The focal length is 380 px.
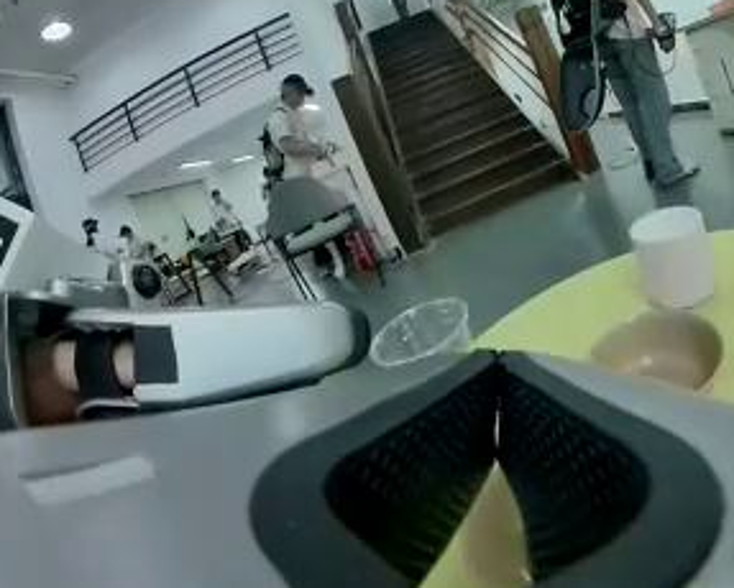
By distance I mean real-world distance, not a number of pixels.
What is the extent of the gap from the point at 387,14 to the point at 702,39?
5.565m

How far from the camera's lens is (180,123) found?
6142 millimetres

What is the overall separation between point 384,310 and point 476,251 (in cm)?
59.9

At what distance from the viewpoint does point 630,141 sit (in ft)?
7.760

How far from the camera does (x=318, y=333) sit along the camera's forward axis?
0.136 m

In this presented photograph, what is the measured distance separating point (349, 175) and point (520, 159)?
1.291m

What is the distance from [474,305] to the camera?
1.614 m

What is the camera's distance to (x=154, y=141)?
622.2 centimetres

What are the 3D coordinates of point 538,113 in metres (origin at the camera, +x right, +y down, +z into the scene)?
(1.380, -1.469, 2.746)

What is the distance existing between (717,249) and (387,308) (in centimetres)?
173.7

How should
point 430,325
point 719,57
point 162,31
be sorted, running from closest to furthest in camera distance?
point 430,325
point 719,57
point 162,31

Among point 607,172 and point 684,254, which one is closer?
point 684,254

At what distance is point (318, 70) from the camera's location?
2.327 m

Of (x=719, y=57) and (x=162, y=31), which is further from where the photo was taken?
(x=162, y=31)

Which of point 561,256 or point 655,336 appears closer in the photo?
point 655,336

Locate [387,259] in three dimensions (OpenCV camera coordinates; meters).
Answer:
(0.134, -0.230, 2.711)

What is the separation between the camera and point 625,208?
155.5 centimetres

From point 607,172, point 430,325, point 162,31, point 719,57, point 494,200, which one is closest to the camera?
point 430,325

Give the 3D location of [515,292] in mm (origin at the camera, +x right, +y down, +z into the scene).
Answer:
(584, 15, 1513)

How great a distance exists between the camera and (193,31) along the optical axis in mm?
5834

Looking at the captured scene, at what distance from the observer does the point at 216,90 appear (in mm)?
6103

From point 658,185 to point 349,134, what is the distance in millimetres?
1891

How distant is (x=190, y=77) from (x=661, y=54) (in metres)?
6.940
